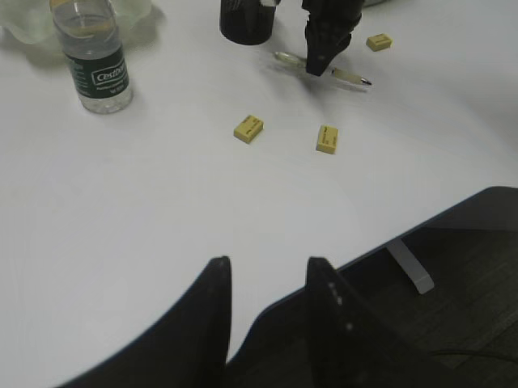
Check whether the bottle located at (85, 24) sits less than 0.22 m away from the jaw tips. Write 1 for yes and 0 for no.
0
